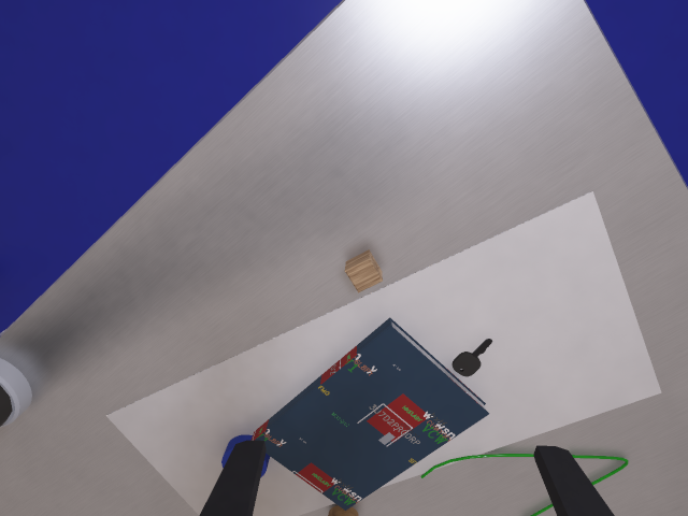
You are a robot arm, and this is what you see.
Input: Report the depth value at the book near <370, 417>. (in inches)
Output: 17.4 in
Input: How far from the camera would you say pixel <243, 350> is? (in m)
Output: 0.438 m
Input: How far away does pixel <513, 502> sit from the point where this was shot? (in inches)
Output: 19.7 in
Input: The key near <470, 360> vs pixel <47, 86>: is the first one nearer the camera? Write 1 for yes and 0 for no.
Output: 1
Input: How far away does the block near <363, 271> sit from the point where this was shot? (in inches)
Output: 14.5 in
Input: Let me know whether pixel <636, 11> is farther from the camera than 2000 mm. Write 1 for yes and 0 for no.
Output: 0
